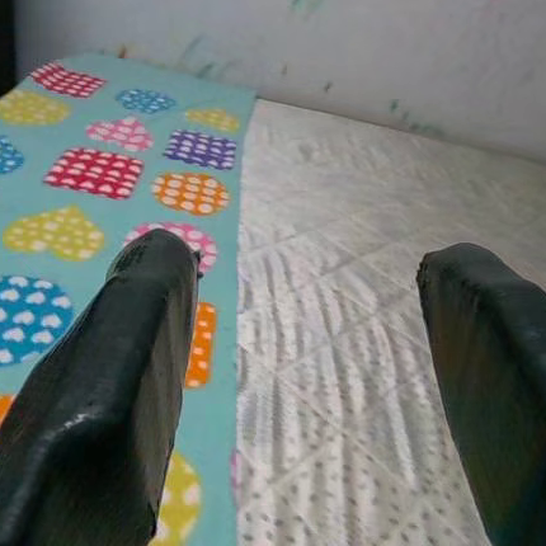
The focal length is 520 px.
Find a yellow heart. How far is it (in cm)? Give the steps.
Location: (61, 231)
Opposite edges: (7, 226), (103, 236)
Span in pixels = sqrt((103 - 7)^2 + (236 - 226)^2) = 97 px
Physical span ≈ 12.4 cm
Depth = focal length * physical span / span in pixels = 520 * 12.4 / 97 = 66.5 cm
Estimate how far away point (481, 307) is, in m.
0.07
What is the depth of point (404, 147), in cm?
127.7
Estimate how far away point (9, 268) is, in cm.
62.2
